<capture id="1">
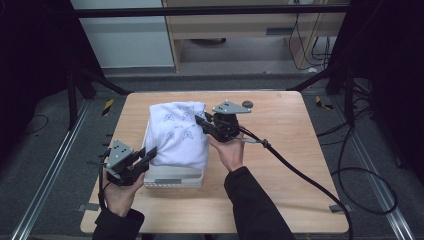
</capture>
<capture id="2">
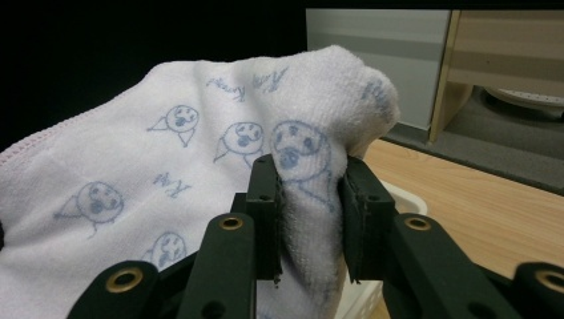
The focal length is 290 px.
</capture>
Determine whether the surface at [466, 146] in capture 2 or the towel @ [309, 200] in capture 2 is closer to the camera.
The towel @ [309, 200] in capture 2.
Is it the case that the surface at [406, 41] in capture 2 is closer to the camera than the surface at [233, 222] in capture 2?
No.
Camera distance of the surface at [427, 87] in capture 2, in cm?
127.5 centimeters.
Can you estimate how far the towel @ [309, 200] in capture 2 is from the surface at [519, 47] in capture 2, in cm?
132.7 centimeters.
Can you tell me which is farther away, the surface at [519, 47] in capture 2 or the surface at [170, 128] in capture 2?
The surface at [519, 47] in capture 2.
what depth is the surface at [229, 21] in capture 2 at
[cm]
109.7 centimeters.
